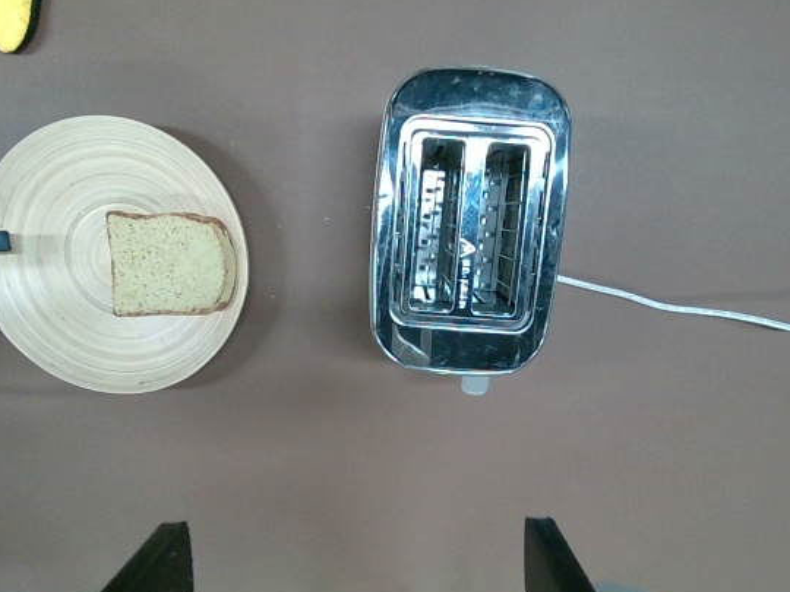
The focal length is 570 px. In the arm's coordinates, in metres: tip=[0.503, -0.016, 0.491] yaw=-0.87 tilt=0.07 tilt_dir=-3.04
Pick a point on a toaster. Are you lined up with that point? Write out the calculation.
Toaster: pixel (473, 219)
Going straight down, the gripper lands at: (393, 329)
Error right in the image ≈ 0.065 m
Error up in the image ≈ 0.090 m
Image right, in the arm's axes = (cos(yaw), sin(yaw)) = (cos(-0.87), sin(-0.87)) = (0.645, -0.764)
Image up, in the arm's axes = (-sin(yaw), cos(yaw)) = (0.764, 0.645)
Move = error right × image right + error up × image up = 0.065 × (0.645, -0.764) + 0.090 × (0.764, 0.645) = (0.111, 0.008) m
New position = tip + move = (0.503, -0.016) + (0.111, 0.008) = (0.614, -0.008) m
Distance to move = √(0.111² + 0.008²) = 0.111 m
Lined up (within 0.02 m)? 0.111 ≥ 0.02, so no
